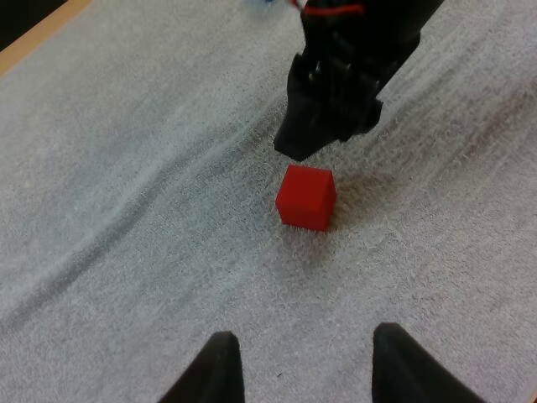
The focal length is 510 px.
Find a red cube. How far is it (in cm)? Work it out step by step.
Position in the image: (305, 197)
Edges: (300, 228), (312, 167)
Size in pixels = √((312 - 300)² + (228 - 167)²) = 62 px
Physical size ≈ 5.5 cm
Distance from the camera = focal length · physical size / size in pixels = 510 · 5.5 / 62 = 45.2 cm
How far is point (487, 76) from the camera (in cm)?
49.1
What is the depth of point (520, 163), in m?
0.439
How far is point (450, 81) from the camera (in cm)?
49.6
